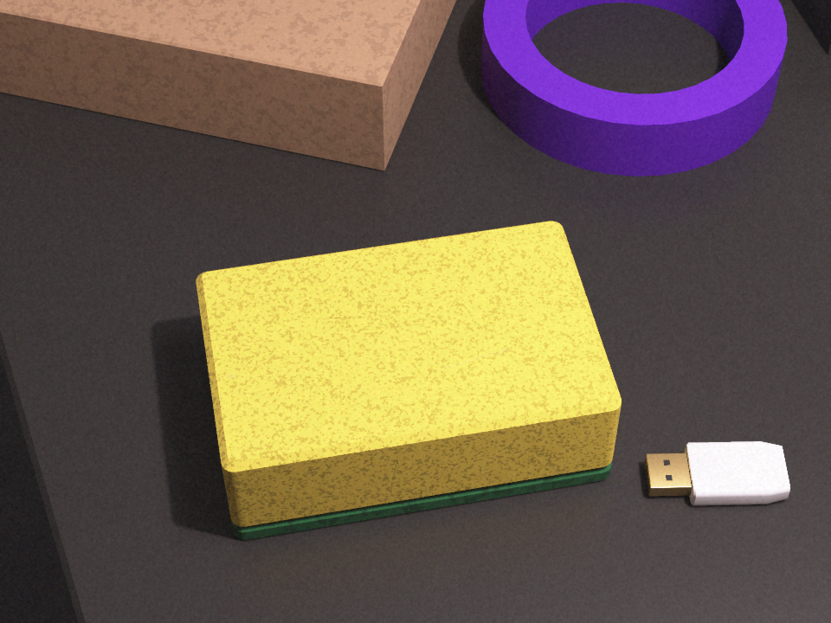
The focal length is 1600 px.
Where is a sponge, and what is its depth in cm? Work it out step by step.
Pixel: (405, 378)
Edge pixels: (214, 407), (602, 343)
Size in pixels = sqrt((602 - 214)**2 + (407 - 343)**2) = 393 px
Real size ~ 11.0 cm
Depth = focal length * real size / size in pixels = 1600 * 11.0 / 393 = 44.8 cm
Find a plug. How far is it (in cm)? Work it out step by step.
Pixel: (720, 473)
Edge pixels: (646, 475), (787, 472)
Size in pixels = sqrt((787 - 646)**2 + (475 - 472)**2) = 141 px
Real size ~ 4.0 cm
Depth = focal length * real size / size in pixels = 1600 * 4.0 / 141 = 45.4 cm
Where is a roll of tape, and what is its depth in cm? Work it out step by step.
Pixel: (632, 119)
Edge pixels: (485, 88), (776, 88)
Size in pixels = 776 - 485 = 291 px
Real size ~ 10.0 cm
Depth = focal length * real size / size in pixels = 1600 * 10.0 / 291 = 55.0 cm
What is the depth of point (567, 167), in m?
0.548
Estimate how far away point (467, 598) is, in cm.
44.3
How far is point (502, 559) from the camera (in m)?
0.450
